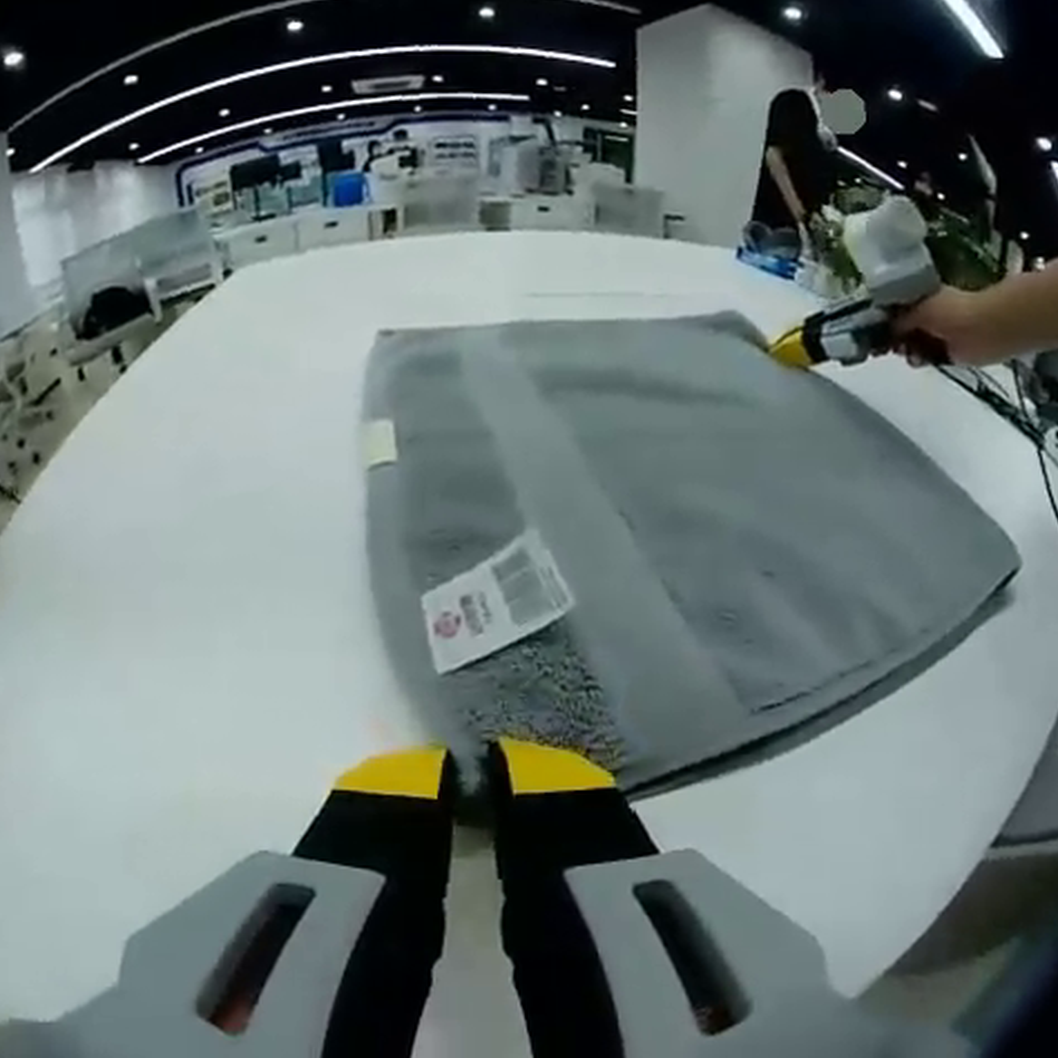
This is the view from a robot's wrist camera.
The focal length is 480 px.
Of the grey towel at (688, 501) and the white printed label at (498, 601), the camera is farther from the grey towel.
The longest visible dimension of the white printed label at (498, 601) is 5.1 cm.
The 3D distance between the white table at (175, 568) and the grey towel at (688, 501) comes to 23.4 cm.
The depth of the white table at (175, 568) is 18.1 cm.
